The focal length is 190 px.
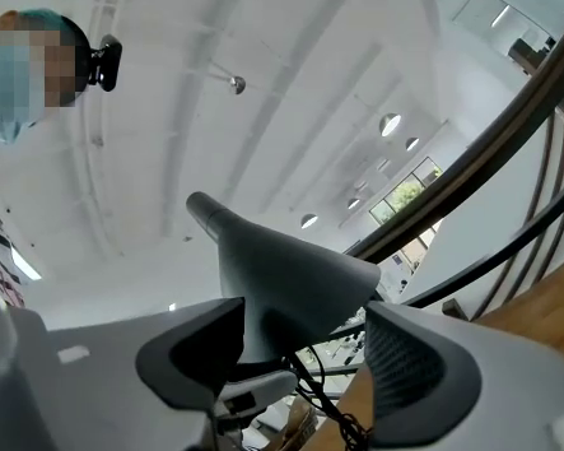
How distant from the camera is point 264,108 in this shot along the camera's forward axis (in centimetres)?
338.5

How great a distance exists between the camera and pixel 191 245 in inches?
203.11

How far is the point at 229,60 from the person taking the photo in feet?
7.38

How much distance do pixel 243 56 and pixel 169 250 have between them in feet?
15.64

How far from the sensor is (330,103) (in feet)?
13.12

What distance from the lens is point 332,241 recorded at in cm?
784.3

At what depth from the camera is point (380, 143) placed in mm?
5849

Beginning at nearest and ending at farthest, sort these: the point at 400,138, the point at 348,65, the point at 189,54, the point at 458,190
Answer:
the point at 458,190 → the point at 189,54 → the point at 348,65 → the point at 400,138

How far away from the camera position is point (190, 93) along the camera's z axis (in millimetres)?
2385

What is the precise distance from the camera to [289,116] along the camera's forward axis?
12.371 ft

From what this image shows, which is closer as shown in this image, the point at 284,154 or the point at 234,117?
the point at 234,117

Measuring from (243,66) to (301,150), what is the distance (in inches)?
112.23

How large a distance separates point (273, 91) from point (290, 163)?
7.764 ft

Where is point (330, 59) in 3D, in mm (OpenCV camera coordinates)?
(900, -3269, 2923)

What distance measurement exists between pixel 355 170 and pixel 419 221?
277.91 inches

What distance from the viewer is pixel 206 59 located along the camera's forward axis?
81.13 inches

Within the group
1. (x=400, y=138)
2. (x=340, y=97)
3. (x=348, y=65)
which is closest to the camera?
(x=348, y=65)

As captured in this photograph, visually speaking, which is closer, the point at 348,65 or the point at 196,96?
the point at 196,96

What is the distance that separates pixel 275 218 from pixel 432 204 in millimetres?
6393

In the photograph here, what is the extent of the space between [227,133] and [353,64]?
3.14 m

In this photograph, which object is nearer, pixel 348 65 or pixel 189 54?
pixel 189 54

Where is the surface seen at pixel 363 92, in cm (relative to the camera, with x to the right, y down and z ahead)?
(201.9, -335.3, 392.5)

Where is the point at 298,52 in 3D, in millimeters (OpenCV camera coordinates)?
(233, -3011, 2609)
